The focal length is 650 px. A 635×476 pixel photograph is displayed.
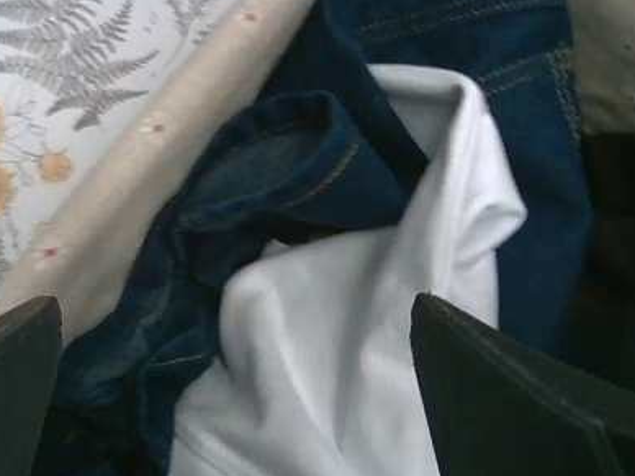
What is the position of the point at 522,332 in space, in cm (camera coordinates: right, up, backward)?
(8.0, -3.7, -26.6)

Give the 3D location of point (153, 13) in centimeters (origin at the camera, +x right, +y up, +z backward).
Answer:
(-10.3, 14.0, -38.9)

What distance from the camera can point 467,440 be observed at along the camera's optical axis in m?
0.118

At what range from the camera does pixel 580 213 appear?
27.6 centimetres

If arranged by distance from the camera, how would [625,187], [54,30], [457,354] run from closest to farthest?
[457,354] < [625,187] < [54,30]

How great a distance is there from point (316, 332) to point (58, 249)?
124 millimetres

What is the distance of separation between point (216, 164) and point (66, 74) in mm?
174

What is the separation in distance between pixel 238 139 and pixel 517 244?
0.394 ft

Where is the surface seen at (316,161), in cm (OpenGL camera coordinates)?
(-0.1, 2.6, -21.8)

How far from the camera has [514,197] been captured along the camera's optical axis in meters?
0.251

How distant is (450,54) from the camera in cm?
27.8

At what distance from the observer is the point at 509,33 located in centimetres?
27.5

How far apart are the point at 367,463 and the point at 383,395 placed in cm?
2.5

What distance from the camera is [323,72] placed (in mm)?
245

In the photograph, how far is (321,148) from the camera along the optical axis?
0.714 feet

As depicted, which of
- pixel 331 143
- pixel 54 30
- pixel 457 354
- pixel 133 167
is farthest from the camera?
pixel 54 30

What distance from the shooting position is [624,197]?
0.336 metres

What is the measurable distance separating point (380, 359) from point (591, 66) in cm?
19.3

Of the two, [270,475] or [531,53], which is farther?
[531,53]

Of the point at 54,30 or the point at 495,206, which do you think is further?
the point at 54,30

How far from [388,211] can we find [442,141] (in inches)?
1.31

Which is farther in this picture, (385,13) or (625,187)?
(625,187)

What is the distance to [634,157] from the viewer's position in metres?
0.348
